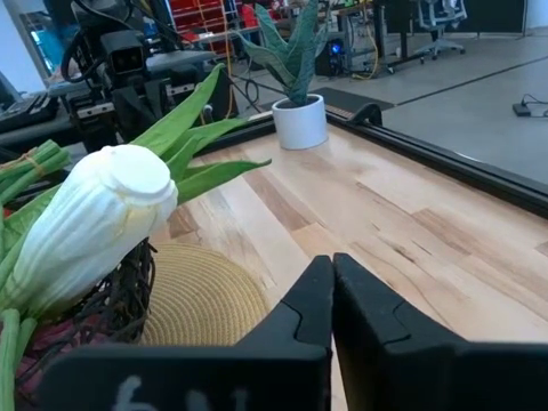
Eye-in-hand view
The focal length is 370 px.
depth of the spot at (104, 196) Around 17.4 cm.
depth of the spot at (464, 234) Around 36.9 cm.
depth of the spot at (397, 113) Around 352.4 cm.
